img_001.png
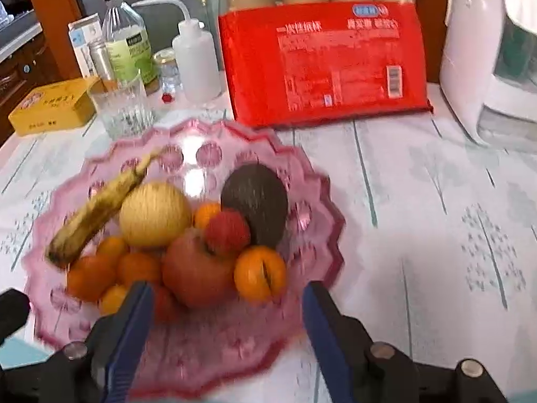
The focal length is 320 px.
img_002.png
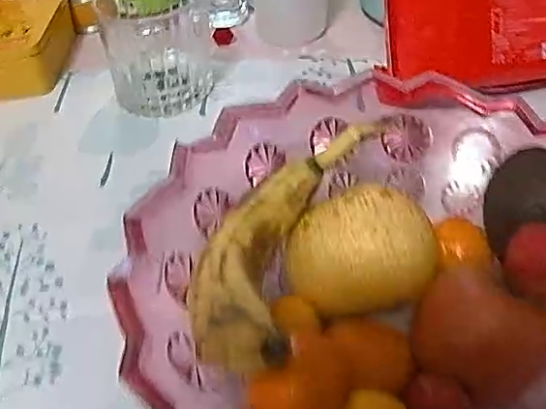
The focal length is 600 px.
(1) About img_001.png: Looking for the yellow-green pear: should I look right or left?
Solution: Left.
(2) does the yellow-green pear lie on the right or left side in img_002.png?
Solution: Right.
